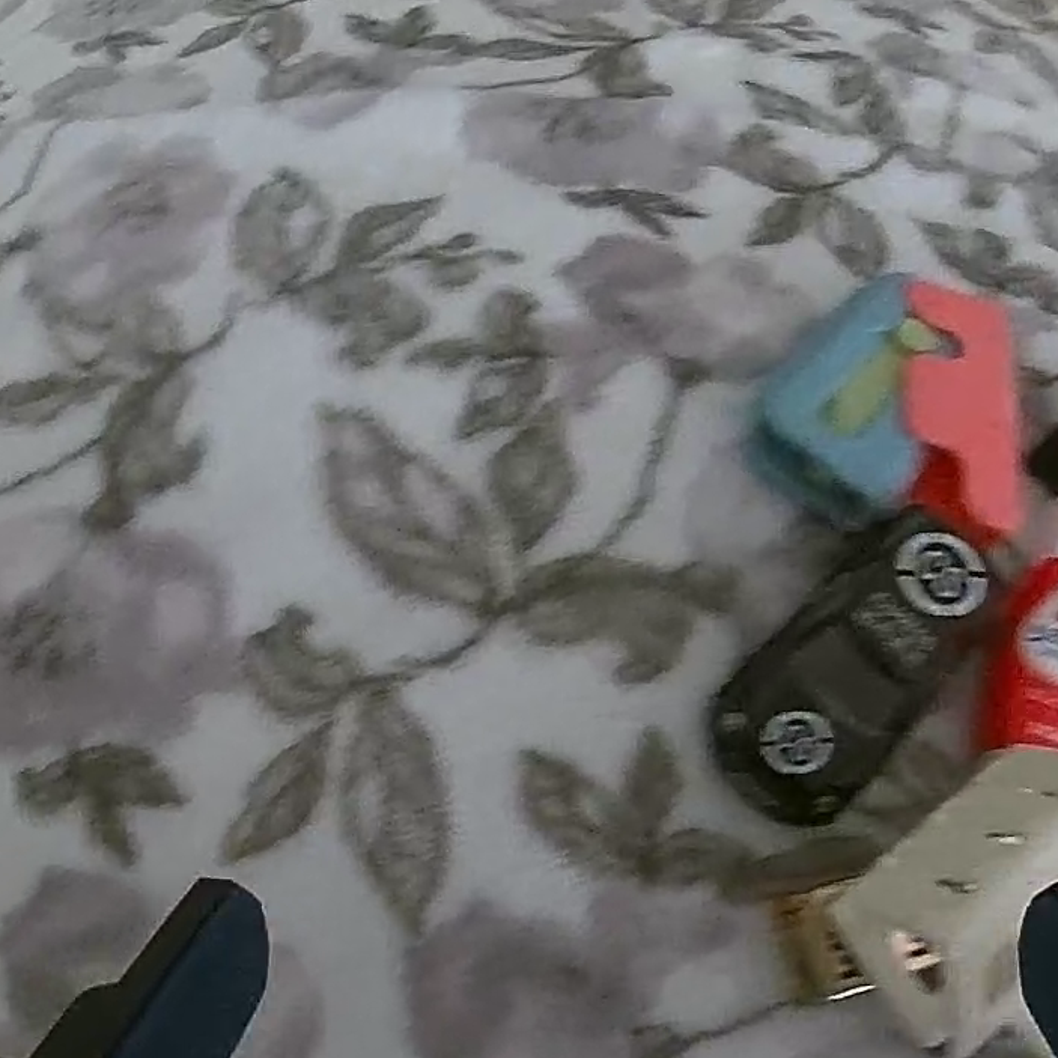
**Tap the black toy car on its right side, camera view. Does the black toy car end up closer or farther, relative to the red bottle near <1046, 690>?
(A) farther (B) closer**
A

**If I tell you to grab whichever is farther left in the image, which do you take, the black toy car or the red bottle near <1046, 690>?
(A) the black toy car (B) the red bottle**
A

